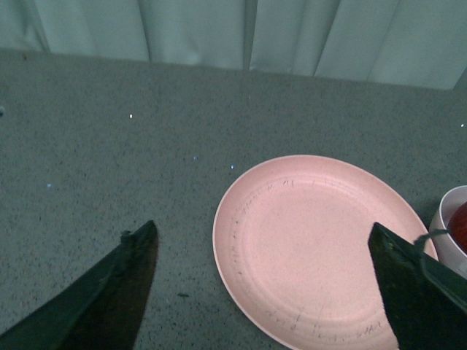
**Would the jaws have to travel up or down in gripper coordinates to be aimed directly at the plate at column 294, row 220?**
down

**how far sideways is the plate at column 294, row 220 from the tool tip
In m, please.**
0.060 to the right

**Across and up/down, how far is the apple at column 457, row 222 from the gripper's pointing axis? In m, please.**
0.222 to the right and 0.121 down

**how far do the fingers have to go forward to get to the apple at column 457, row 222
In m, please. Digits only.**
0.156

